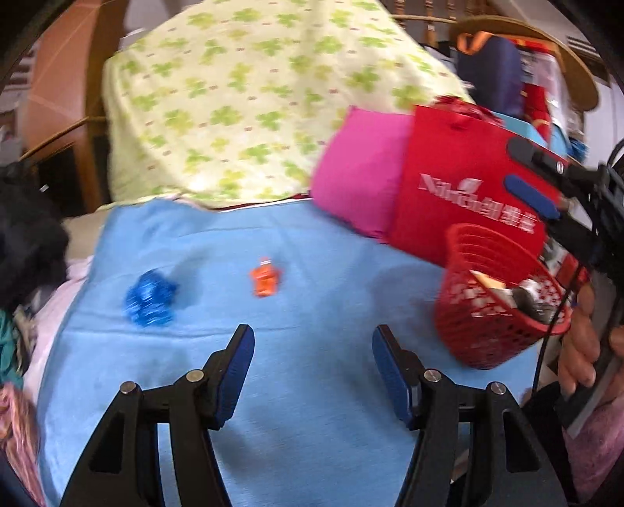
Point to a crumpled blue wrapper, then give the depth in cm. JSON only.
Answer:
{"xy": [150, 298], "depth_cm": 30.6}

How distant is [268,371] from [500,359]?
0.312m

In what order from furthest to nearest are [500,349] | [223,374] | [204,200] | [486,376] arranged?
[204,200] > [486,376] > [500,349] > [223,374]

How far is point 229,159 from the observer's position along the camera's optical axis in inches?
33.12

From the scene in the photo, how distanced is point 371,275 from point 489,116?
1.822ft

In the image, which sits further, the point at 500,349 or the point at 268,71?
the point at 268,71

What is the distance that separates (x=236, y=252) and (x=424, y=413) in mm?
485

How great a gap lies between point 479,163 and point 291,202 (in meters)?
0.615

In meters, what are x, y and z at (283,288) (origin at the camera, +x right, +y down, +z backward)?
(-0.046, 0.035, -0.401)

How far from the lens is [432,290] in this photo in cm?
41.2

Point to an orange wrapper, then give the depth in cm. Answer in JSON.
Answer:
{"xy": [266, 280], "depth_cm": 38.6}

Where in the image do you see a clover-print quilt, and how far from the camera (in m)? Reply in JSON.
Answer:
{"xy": [249, 96], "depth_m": 0.791}

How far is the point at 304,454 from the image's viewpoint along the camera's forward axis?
18.4 centimetres

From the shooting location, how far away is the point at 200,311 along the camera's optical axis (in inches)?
13.86

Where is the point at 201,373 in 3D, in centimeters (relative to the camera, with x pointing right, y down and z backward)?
(-3.9, 3.8, -7.3)

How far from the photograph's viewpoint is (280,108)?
84.7 centimetres

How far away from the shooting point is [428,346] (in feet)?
0.995

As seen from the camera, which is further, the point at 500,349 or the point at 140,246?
the point at 140,246

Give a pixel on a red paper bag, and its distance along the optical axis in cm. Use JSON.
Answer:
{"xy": [460, 183], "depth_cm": 35.3}

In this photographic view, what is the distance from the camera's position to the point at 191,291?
389mm

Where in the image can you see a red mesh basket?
(484,331)

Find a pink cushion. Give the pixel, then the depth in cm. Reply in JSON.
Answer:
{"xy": [359, 179], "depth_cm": 54.5}

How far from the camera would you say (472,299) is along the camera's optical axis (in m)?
0.231
